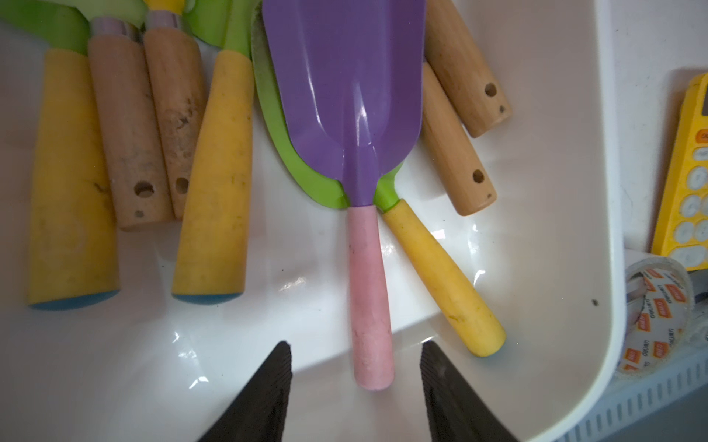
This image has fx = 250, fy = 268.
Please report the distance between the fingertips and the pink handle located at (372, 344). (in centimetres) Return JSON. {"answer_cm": 5}
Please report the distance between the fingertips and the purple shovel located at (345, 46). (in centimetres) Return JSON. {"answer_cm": 13}
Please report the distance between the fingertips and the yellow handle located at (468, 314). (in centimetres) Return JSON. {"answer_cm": 8}
